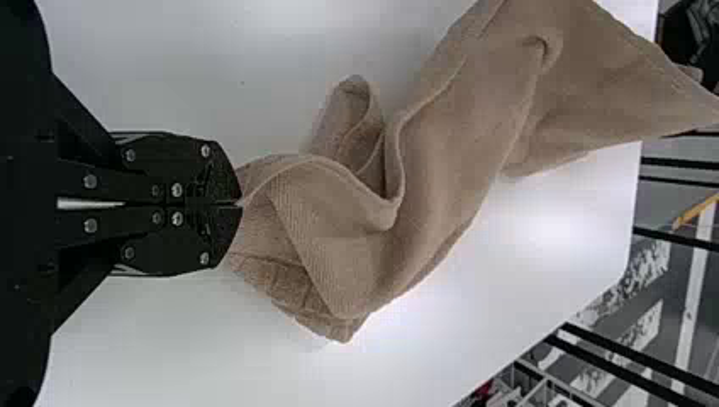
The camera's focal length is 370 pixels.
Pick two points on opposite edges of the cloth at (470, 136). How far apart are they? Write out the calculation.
True size: about 36.2 cm
Edge pixels: (240, 273), (636, 38)
Size in the image = sqrt((636 - 240)^2 + (273 - 38)^2) = 460 px
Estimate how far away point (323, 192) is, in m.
0.244
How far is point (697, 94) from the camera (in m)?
0.298
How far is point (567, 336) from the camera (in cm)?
253.8
